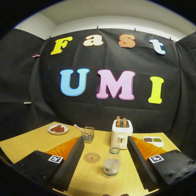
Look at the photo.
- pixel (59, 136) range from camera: 57.3 cm
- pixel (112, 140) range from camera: 44.3 cm
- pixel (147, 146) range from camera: 9.0 cm
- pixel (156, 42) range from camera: 69.8 cm
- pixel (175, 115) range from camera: 67.1 cm
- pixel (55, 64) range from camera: 90.3 cm
